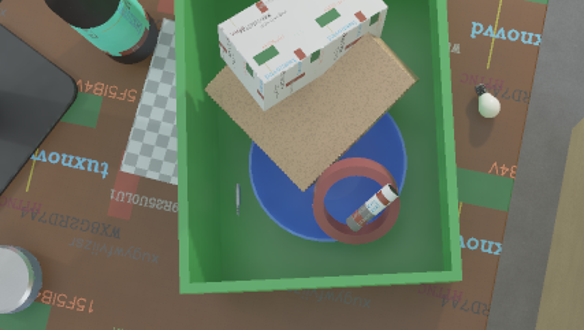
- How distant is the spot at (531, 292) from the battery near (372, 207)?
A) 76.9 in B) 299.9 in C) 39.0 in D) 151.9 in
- C
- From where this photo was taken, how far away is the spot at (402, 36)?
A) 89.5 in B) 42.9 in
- B
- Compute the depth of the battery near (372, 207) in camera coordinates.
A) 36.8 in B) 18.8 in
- A
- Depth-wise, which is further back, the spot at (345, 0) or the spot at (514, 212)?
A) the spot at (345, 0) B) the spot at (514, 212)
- B
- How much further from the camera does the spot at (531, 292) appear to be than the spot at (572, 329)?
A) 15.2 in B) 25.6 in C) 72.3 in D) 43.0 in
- A
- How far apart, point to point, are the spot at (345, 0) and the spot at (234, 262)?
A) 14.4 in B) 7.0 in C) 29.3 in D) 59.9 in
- A
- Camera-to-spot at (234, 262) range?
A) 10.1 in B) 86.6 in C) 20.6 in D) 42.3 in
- D
